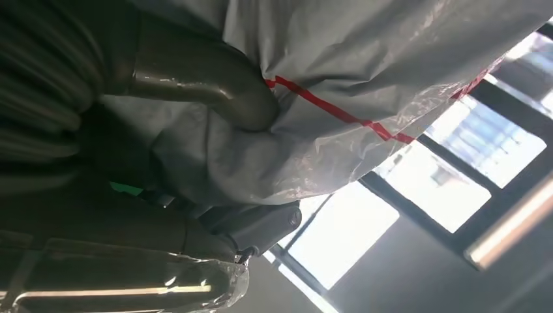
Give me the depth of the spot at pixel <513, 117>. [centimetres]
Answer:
217 cm.
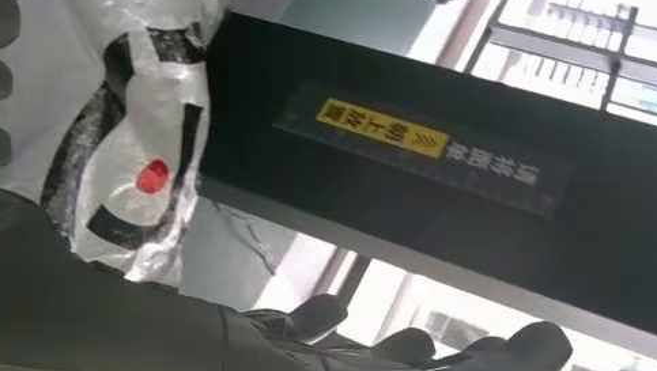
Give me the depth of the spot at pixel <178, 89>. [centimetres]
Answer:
37 cm.
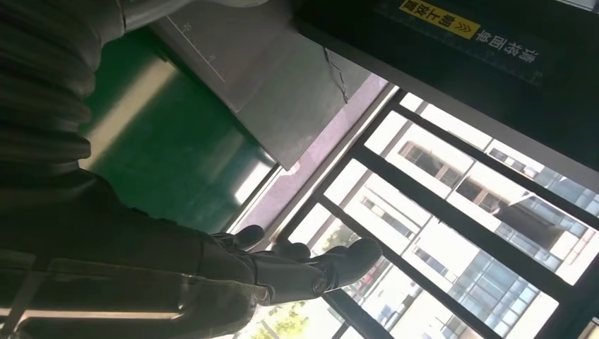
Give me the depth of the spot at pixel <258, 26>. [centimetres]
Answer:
39 cm.
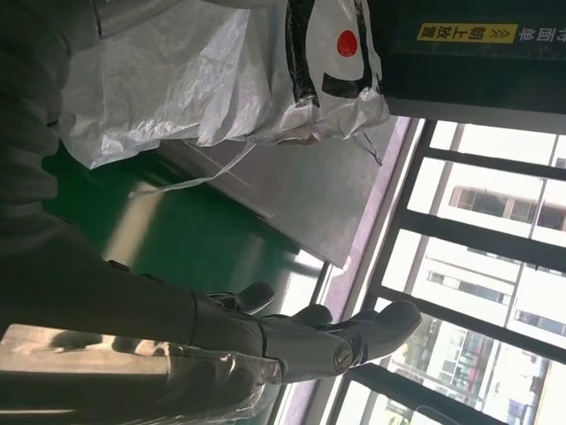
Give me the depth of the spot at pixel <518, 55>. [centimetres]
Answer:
34 cm.
